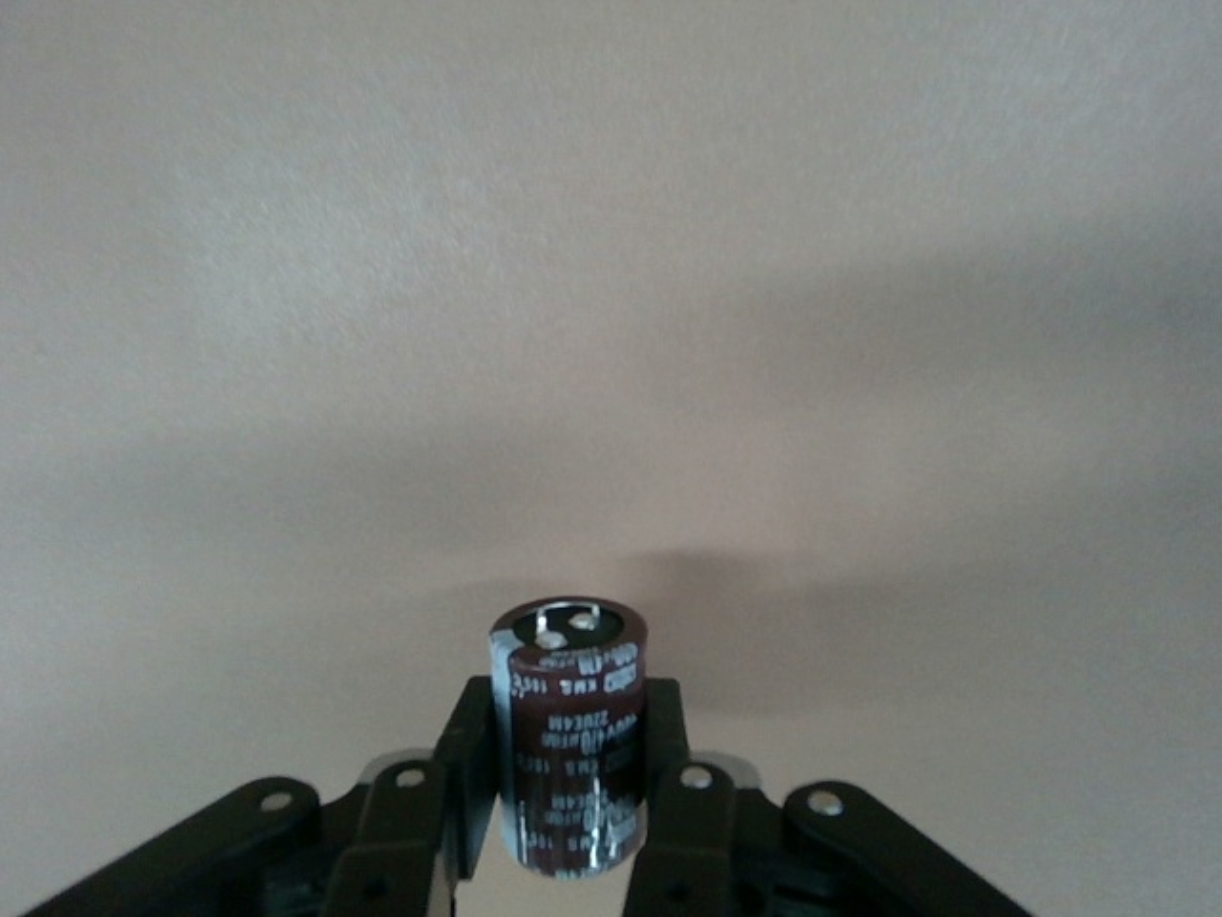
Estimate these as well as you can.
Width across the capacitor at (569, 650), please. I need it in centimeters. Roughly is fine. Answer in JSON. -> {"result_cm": 3}
